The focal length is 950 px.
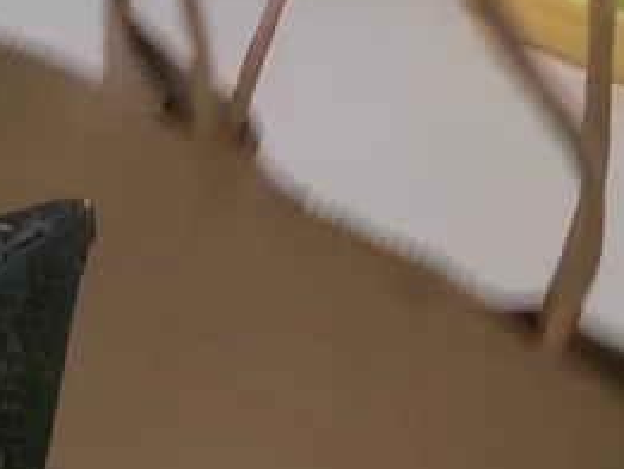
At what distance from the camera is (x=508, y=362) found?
0.477 ft

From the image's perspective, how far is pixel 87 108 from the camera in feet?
0.59

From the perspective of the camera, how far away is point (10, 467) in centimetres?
8.0

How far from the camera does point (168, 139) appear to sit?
0.560 ft

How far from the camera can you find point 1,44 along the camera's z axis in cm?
18.4

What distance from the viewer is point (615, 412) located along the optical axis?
114 mm

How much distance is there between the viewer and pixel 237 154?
16.5 centimetres
